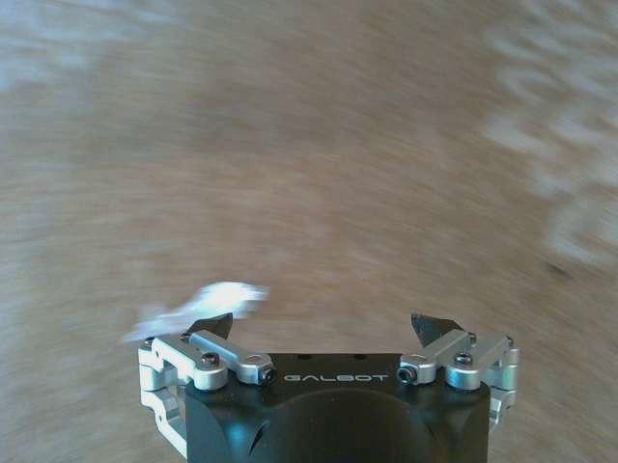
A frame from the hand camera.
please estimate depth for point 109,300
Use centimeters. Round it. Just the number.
32
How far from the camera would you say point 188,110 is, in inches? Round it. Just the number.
15
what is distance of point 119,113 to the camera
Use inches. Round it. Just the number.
15
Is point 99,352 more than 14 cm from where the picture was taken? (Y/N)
Y
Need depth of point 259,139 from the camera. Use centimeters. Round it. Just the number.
37
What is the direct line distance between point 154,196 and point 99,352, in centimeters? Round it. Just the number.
14
